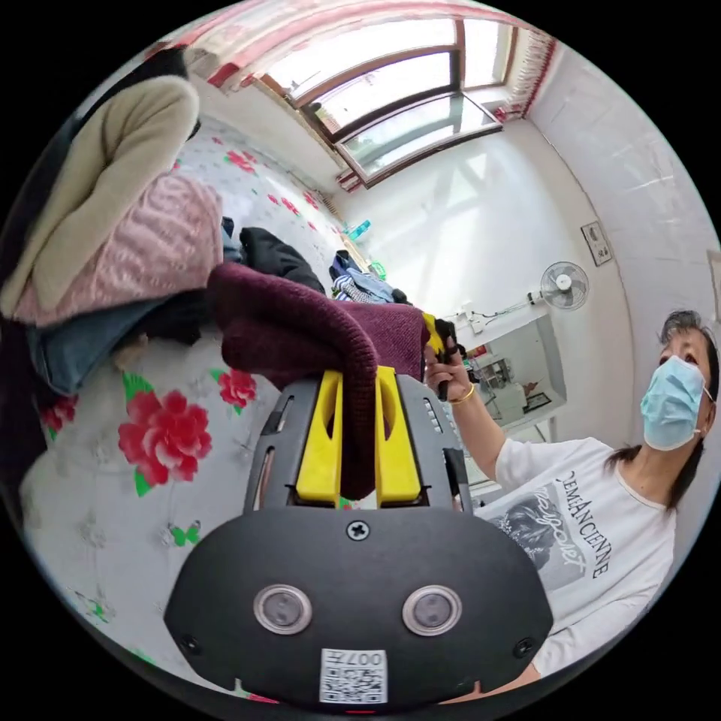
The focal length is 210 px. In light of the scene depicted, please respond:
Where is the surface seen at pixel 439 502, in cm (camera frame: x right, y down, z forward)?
(2.5, 4.4, 5.9)

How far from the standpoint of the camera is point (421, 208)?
8.549 feet

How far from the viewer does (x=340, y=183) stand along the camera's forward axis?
2573 millimetres

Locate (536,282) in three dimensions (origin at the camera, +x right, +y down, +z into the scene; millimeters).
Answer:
(2657, -1302, 2466)

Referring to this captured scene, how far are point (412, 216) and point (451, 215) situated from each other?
1.955 feet

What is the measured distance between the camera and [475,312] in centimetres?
301.8

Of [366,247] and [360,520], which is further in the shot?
[366,247]

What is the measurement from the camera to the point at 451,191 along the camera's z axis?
2.345 meters

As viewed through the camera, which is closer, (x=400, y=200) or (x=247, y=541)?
(x=247, y=541)

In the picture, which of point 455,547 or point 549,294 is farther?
point 549,294

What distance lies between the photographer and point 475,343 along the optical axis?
3.202 metres

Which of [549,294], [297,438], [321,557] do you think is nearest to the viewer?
[321,557]

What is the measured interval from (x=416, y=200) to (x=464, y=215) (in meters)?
0.755

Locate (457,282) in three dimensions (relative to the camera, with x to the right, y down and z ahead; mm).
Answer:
(1447, -1315, 2939)

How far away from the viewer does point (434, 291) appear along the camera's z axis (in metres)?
3.116

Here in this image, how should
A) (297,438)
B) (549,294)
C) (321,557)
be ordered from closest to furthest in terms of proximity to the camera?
(321,557)
(297,438)
(549,294)

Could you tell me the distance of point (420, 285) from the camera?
313.8cm

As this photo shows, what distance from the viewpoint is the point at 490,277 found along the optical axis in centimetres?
273.6

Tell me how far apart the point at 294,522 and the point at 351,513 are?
0.016 m

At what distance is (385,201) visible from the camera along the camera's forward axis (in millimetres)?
2684

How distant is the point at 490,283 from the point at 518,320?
0.748m

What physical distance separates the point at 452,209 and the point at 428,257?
85.2cm
